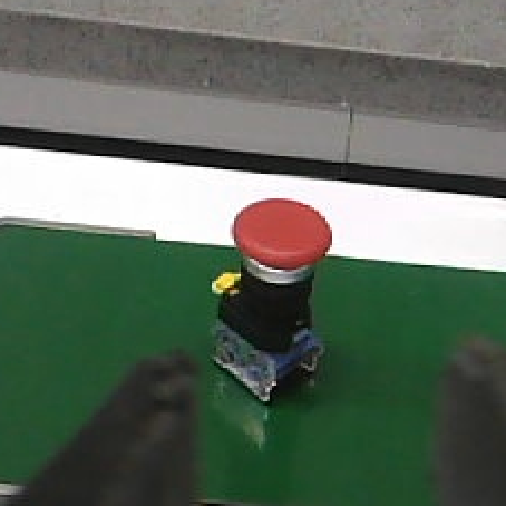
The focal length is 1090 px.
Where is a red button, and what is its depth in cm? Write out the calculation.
Pixel: (281, 232)
Edge pixels: (235, 234), (331, 234)
Apparent size = 331 − 235 = 96 px
Real size ≈ 3.5 cm
Depth = focal length × real size / apparent size = 1090 × 3.5 / 96 = 39.7 cm
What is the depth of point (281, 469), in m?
0.410
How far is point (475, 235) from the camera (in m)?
0.655
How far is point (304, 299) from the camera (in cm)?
41.9
